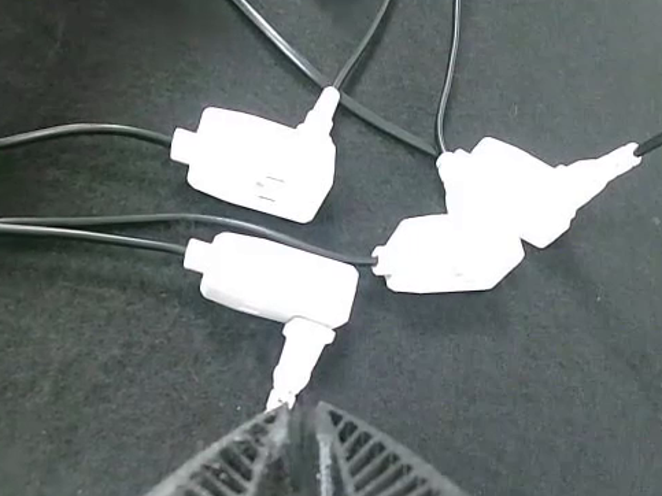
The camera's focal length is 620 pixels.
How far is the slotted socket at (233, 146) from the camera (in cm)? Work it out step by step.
Real span ~ 5.5 cm
Opposite edges: (172, 142), (335, 155)
Span in the image = sqrt((335 - 172)**2 + (155 - 142)**2) = 164 px
Distance = focal length * real span / span in the image = 620 * 5.5 / 164 = 20.8 cm
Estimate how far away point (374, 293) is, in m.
0.236
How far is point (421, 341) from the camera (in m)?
0.237
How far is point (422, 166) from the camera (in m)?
0.261
